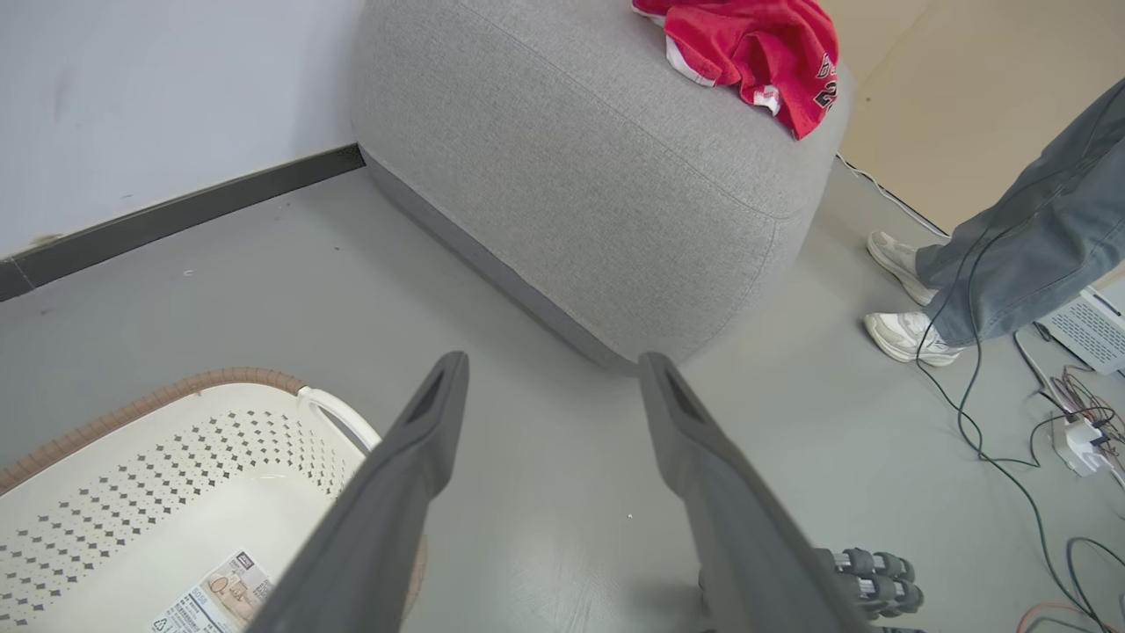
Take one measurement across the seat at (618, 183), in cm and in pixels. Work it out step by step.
Actual size ≈ 54.2 cm
Endpoints: (352, 102), (803, 240)
Size in the image = √((803 - 352)² + (240 - 102)²) = 472 px
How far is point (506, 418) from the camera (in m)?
0.526
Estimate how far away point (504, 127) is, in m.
0.426
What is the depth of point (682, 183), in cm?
37.9
